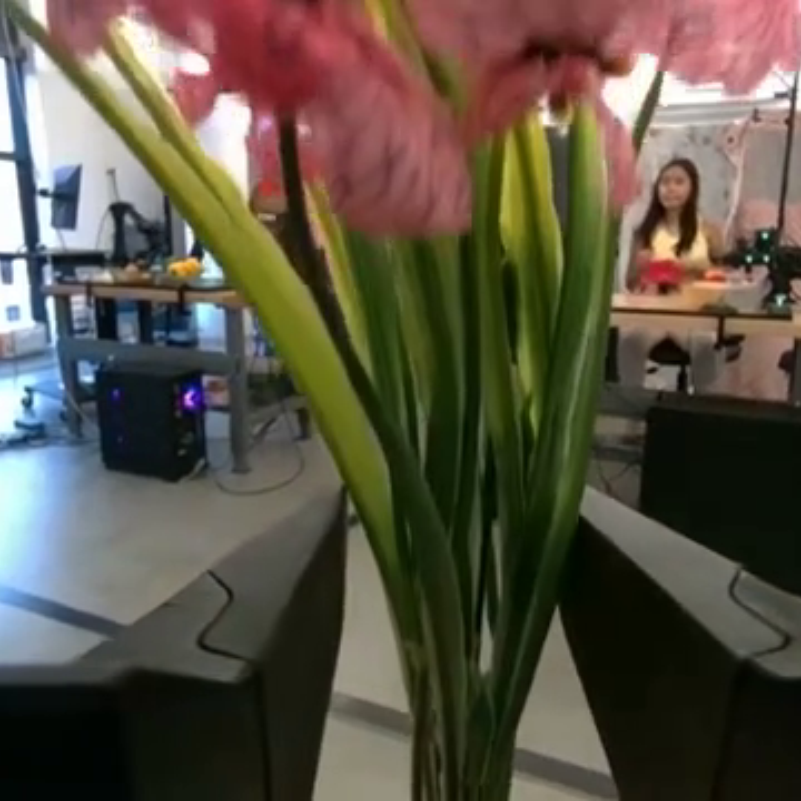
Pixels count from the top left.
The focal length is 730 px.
The green stalks at x=466, y=446 is at a depth of 91 millimeters.
